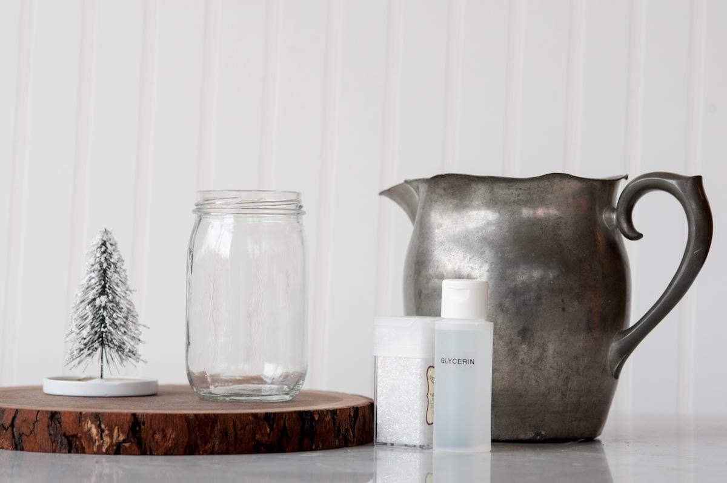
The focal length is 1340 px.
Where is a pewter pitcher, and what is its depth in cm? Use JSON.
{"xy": [546, 283], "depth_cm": 83.3}
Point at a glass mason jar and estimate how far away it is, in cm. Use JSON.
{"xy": [246, 296], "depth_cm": 88.4}
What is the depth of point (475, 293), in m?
0.785
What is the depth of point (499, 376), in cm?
83.3
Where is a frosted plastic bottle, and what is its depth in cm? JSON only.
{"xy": [464, 368], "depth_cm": 78.5}
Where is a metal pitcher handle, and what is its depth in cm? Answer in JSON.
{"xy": [688, 260], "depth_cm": 83.8}
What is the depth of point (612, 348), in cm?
84.9
